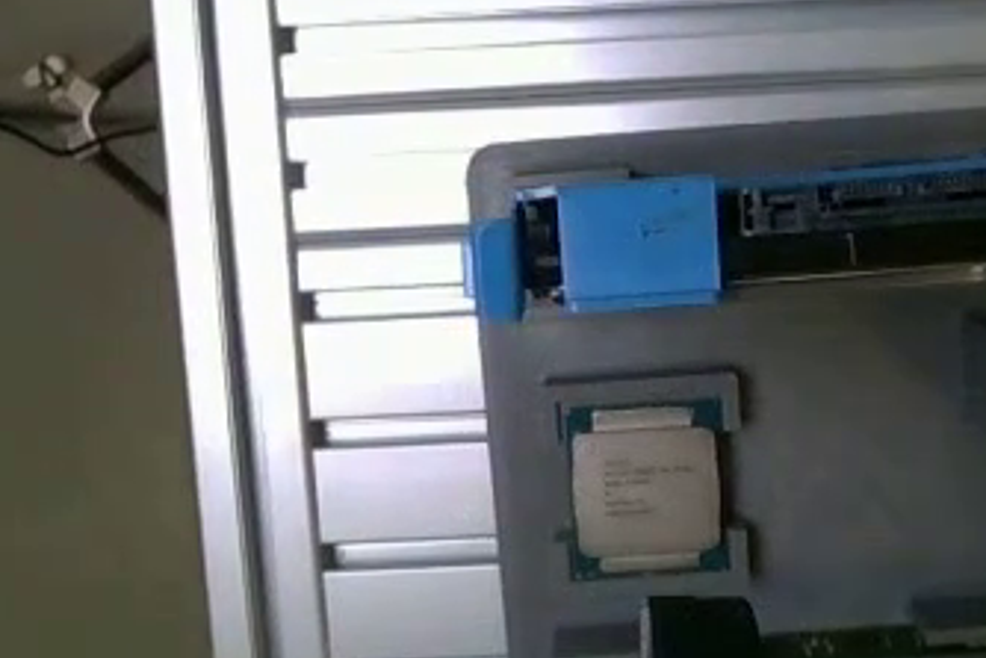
Is the little square chip under 0.1 meters wide? Write 1 for yes and 0 for no.
1
the move from the gray holder at (901, 449) to the little square chip at (642, 488) in camera left/right, up/down, forward/back? I need it in m.
Left 0.08 meters, down 0.01 meters, back 0.01 meters.
